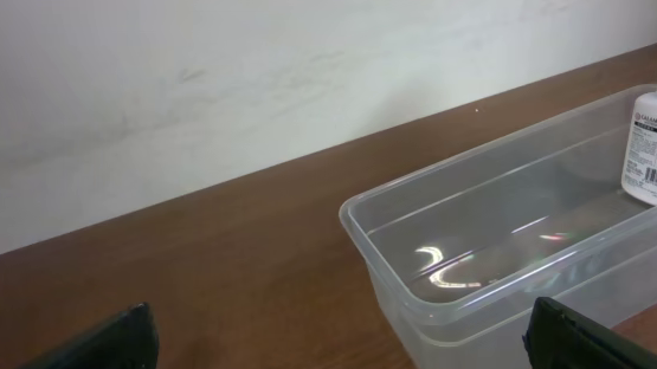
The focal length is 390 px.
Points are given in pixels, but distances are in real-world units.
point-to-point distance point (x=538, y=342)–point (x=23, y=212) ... 69.7 cm
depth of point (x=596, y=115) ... 32.7 cm
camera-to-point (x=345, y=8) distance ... 56.1 cm
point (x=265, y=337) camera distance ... 32.5 cm
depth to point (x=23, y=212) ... 57.8 cm
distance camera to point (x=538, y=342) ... 8.8 cm
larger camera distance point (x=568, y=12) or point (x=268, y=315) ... Point (x=568, y=12)
